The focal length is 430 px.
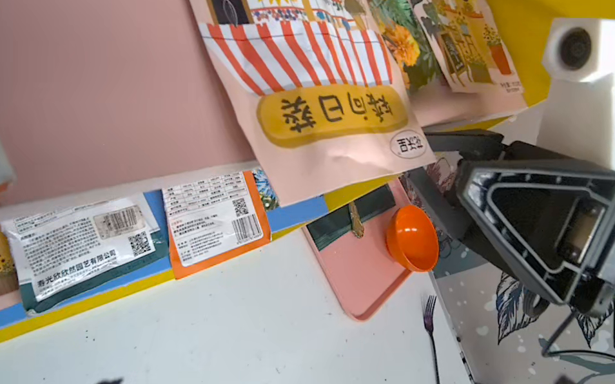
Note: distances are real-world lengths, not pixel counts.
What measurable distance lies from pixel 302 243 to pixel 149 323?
0.809 feet

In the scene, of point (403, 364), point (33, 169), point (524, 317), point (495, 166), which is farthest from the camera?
point (524, 317)

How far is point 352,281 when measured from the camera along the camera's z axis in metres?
0.717

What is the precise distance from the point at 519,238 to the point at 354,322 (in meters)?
0.538

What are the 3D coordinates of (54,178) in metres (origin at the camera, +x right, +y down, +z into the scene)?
(-0.067, -0.004, 0.120)

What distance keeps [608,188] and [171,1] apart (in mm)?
198

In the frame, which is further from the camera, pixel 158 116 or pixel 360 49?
pixel 360 49

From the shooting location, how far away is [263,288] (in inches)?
24.41

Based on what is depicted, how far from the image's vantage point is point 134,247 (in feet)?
1.251

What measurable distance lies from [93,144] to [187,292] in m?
0.454

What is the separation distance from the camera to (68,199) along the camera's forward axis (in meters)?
0.122

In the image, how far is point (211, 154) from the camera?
15.1 cm

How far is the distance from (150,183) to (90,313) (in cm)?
41.0

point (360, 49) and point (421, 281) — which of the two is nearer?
point (360, 49)

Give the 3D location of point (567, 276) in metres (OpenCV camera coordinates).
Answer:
(0.119, 0.035, 0.194)

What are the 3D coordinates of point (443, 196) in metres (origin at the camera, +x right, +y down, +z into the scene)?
(0.077, 0.002, 0.244)

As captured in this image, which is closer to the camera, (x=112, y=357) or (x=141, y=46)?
(x=141, y=46)

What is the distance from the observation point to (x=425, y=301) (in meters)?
0.813

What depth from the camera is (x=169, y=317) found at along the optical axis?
53.4 cm

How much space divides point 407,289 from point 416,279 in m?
0.035

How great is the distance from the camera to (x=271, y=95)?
169 millimetres

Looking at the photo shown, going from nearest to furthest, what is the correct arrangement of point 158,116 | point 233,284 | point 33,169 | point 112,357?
point 33,169, point 158,116, point 112,357, point 233,284

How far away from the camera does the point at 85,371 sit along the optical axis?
470 millimetres
